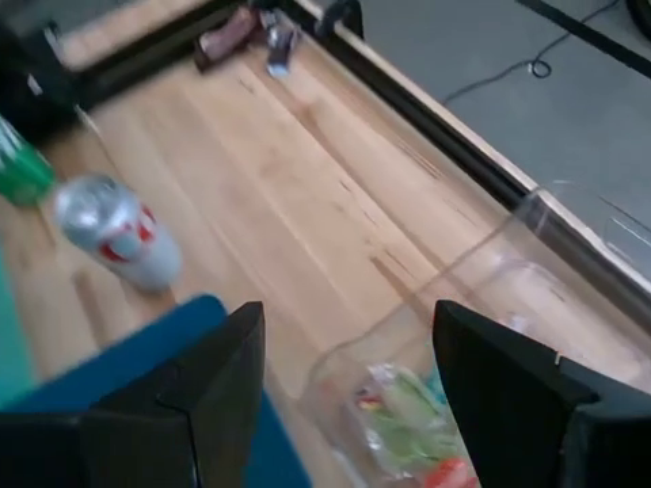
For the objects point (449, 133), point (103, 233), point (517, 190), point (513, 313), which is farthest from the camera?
point (449, 133)

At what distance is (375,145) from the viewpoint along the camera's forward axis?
49.8cm

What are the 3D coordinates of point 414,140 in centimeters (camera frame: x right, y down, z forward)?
(9.9, -11.6, 49.4)

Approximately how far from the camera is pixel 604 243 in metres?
0.402

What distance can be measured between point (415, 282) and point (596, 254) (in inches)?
6.33

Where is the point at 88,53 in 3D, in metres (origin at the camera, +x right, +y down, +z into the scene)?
(-0.353, -0.284, 0.641)

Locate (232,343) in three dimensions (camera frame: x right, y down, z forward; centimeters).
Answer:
(-1.7, 1.8, 7.9)

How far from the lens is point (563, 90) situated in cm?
160.2

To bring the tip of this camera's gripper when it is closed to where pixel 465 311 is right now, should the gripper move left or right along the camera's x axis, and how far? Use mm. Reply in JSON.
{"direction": "right", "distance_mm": 24}

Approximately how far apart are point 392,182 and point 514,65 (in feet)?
4.945

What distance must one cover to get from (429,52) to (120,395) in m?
1.933

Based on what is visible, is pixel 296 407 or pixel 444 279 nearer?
pixel 296 407

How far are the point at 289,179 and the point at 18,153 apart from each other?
11.63 inches

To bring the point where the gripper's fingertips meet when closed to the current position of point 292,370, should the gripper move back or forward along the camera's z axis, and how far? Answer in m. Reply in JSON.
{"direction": "forward", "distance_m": 0.281}

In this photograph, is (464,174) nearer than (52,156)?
Yes

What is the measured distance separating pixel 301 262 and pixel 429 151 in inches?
7.38

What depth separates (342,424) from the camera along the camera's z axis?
1.197 feet

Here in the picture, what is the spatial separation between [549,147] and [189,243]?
1403mm

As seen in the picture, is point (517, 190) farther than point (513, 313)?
Yes

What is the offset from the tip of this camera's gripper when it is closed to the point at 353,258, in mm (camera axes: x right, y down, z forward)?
(20, -5, 326)

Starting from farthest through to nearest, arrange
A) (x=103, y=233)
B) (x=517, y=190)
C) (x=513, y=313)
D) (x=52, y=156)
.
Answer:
(x=52, y=156), (x=517, y=190), (x=513, y=313), (x=103, y=233)

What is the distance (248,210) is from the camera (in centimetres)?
47.7

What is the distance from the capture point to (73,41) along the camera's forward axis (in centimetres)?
66.1

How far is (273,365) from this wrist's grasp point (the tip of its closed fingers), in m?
0.304

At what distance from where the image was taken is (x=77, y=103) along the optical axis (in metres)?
0.568

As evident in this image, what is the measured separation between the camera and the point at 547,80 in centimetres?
163.2

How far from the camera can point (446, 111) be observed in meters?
0.504
